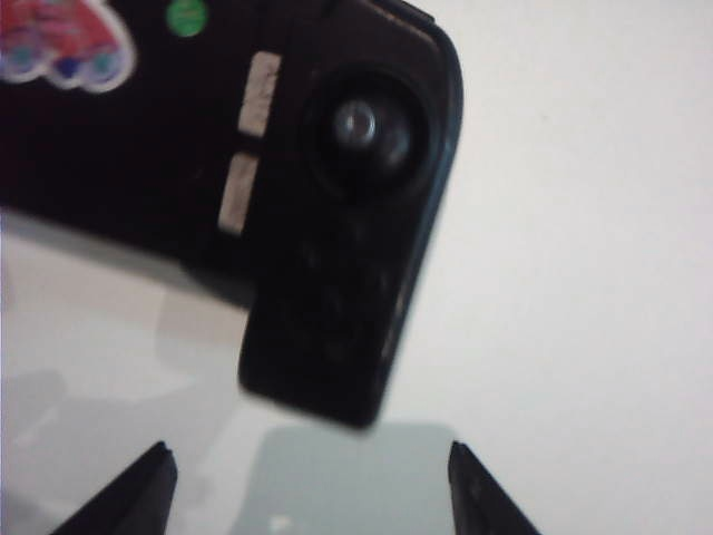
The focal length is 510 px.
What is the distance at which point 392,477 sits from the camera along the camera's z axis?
0.187 m

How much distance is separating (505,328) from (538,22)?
89mm

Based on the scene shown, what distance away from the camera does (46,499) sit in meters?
0.211

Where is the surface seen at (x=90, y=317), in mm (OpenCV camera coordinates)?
(-100, 19, 188)

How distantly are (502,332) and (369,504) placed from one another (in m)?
0.086

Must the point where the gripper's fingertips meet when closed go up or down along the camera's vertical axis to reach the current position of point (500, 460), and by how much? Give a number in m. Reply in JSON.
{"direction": "down", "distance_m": 0.030}

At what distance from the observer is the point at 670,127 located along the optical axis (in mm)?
139

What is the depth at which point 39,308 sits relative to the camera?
191 millimetres

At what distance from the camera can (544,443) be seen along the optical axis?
0.563 feet

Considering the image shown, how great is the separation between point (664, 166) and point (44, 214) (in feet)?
0.584

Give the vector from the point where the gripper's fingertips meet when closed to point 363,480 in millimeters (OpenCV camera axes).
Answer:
(9, 43, 94)

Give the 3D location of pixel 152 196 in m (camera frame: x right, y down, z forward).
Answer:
(-0.058, -0.019, 0.141)

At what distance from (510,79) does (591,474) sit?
0.131 metres

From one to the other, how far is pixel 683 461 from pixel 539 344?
0.200 ft

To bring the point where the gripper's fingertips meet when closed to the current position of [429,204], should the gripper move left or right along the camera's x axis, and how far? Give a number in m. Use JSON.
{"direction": "right", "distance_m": 0.025}

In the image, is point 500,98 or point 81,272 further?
point 81,272

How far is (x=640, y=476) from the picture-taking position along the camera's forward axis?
16.9 cm

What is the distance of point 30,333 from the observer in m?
0.194

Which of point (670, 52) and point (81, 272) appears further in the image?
point (81, 272)

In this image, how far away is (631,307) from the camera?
15.4 cm

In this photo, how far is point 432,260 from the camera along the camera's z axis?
0.161 meters

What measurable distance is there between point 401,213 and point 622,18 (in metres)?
0.081

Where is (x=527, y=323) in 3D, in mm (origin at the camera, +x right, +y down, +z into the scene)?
(52, 18, 161)

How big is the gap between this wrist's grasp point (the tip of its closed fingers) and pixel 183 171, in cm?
8.5

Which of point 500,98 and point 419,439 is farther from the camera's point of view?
point 419,439
